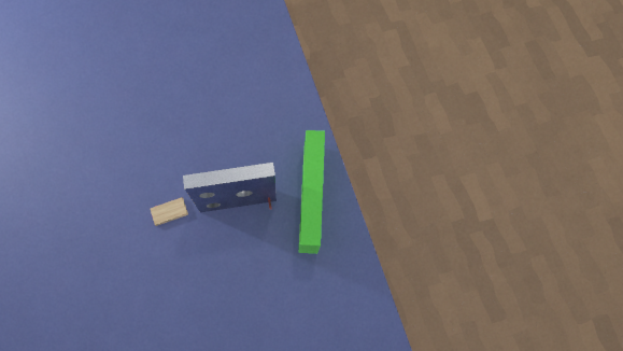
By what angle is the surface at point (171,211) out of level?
around 1°
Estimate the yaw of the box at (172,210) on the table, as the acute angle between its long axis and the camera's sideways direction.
around 22°
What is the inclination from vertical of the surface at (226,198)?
around 0°
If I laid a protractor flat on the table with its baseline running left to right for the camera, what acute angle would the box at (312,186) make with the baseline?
around 88°
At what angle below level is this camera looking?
around 69°
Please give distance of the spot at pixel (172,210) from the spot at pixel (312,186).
around 25.5 cm
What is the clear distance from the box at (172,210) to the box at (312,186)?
around 20.1 cm
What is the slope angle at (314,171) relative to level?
around 0°
